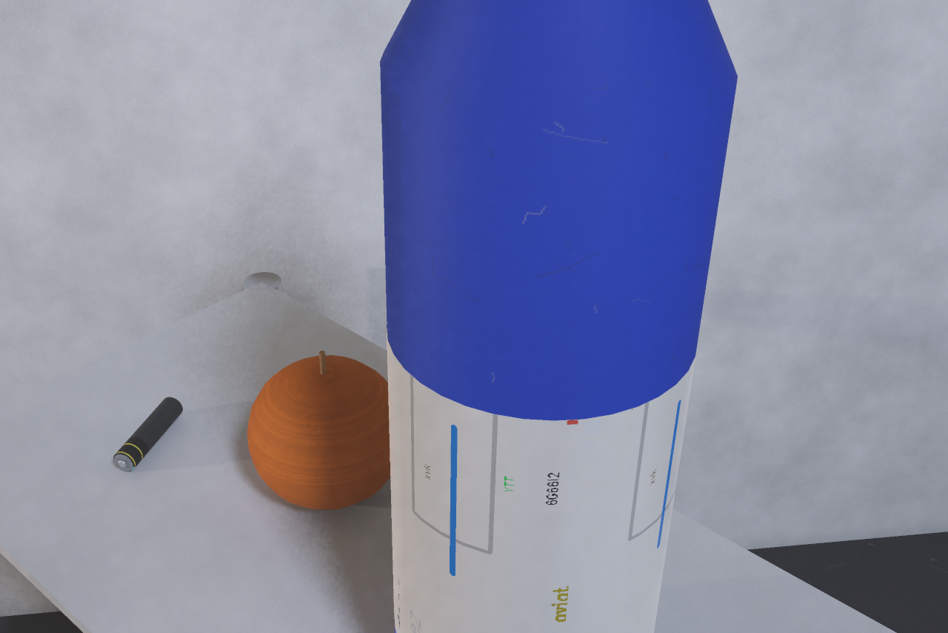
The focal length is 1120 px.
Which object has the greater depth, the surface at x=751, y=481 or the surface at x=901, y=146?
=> the surface at x=751, y=481
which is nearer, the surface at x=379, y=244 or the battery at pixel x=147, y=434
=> the battery at pixel x=147, y=434
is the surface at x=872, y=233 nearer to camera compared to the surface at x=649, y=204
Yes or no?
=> no
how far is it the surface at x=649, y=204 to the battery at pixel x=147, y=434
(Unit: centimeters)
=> 32.2 centimeters
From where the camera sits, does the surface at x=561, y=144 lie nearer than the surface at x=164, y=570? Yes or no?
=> yes
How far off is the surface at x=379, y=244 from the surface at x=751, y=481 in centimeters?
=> 33.8 centimeters
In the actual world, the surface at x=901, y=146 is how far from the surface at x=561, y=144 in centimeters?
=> 50.6 centimeters
